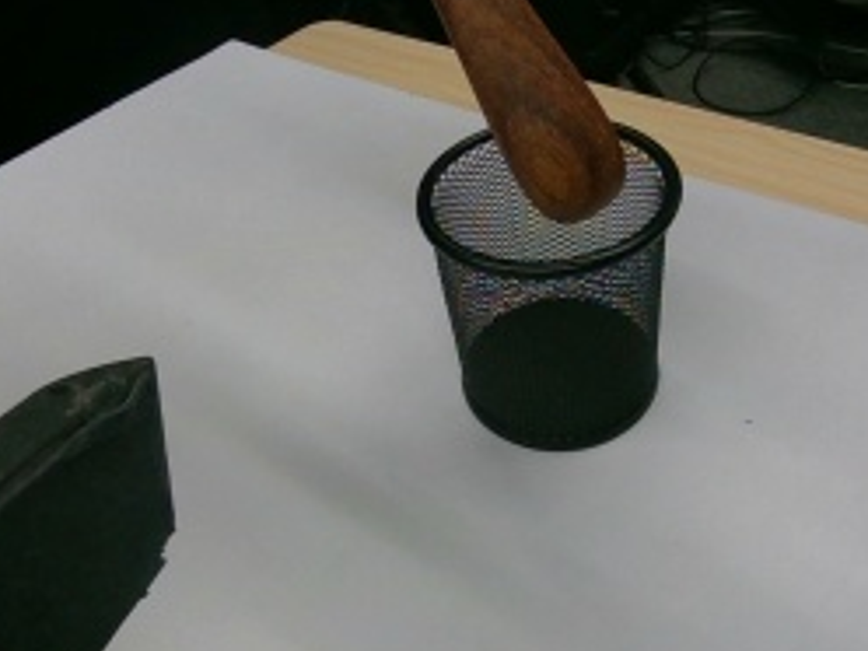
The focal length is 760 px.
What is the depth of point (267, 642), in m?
0.260
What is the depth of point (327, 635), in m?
0.258
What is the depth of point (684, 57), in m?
1.786
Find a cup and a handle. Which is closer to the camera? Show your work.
Cup: at (547, 281), depth: about 23.5 cm
Handle: at (544, 113), depth: about 19.7 cm
Depths: 19.7 < 23.5
Closer to the camera: handle
